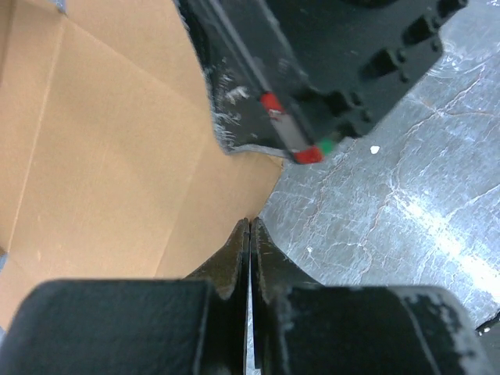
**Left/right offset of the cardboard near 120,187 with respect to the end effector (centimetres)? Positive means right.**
-11.0

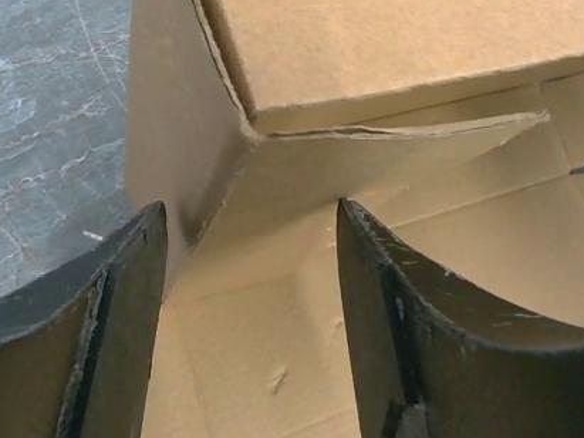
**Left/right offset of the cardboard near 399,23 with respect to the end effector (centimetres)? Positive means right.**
2.8

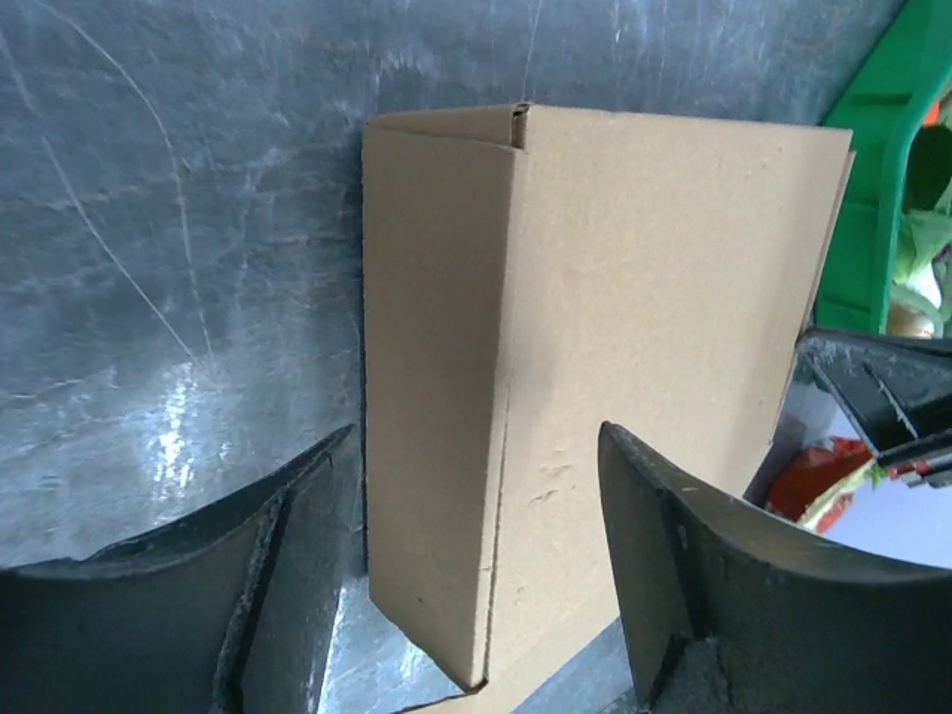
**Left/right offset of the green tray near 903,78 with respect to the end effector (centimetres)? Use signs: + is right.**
28.7

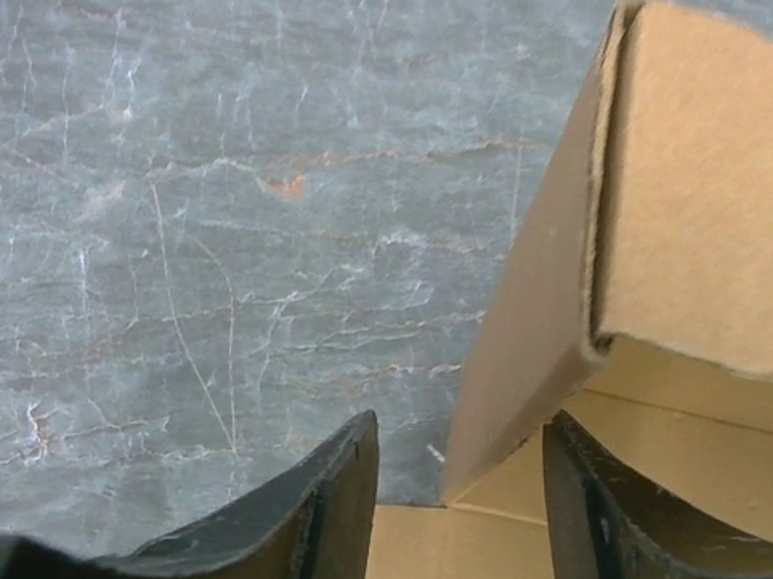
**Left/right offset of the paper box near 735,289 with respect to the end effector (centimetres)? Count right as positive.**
4.0

